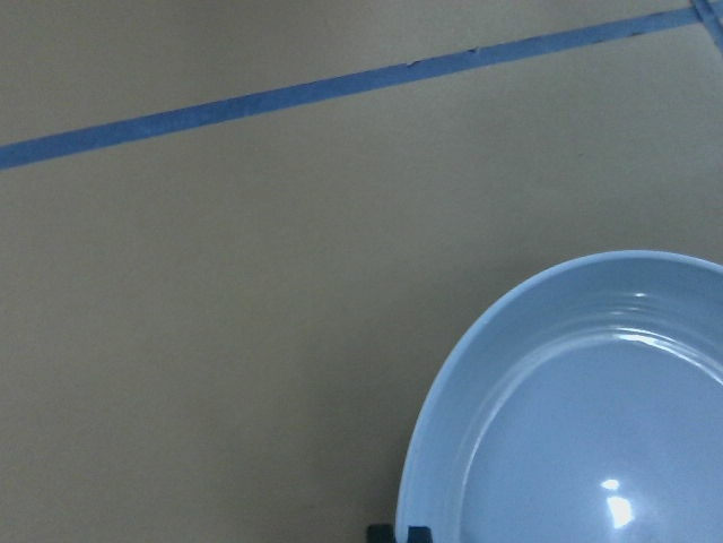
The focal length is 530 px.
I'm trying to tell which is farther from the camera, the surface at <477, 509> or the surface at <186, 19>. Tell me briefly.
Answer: The surface at <186, 19>, it's more distant.
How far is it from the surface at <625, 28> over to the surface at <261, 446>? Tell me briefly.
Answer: I get 0.256 m.
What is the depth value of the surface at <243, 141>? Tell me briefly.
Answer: The camera is 0.212 m from the surface at <243, 141>.
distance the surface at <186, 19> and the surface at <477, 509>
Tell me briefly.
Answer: It's about 0.225 m.
